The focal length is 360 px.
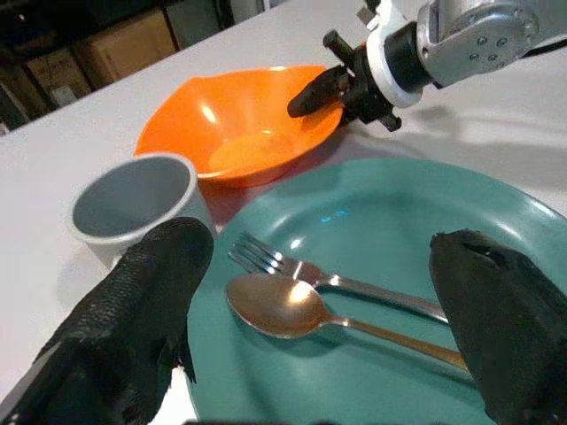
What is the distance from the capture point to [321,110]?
0.334 m

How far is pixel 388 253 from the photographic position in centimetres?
24.9

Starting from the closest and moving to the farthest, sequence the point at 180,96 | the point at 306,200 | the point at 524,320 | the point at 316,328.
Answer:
the point at 524,320 → the point at 316,328 → the point at 306,200 → the point at 180,96

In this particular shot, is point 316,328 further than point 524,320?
Yes

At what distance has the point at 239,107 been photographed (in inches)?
15.62

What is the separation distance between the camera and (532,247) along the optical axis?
21.9 centimetres

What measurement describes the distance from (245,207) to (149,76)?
16.87 inches

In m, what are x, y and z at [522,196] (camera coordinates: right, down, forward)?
(0.153, -0.012, 0.232)

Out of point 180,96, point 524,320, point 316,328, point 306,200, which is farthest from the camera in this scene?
point 180,96

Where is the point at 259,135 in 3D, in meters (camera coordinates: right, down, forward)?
(-0.030, -0.087, 0.394)

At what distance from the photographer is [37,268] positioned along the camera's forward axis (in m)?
0.309

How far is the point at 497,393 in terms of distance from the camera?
0.073m

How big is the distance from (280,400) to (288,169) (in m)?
0.200

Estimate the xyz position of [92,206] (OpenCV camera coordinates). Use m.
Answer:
(-0.129, -0.005, 0.240)

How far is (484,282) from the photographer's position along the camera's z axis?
0.251 feet

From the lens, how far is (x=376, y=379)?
7.59 inches

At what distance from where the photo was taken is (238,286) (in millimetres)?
225

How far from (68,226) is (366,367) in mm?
192

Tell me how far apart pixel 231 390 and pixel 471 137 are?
30.0 cm

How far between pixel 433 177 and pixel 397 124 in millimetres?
72

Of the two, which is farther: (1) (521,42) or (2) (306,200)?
(2) (306,200)

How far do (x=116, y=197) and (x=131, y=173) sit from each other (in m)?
0.020

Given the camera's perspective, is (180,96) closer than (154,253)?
No
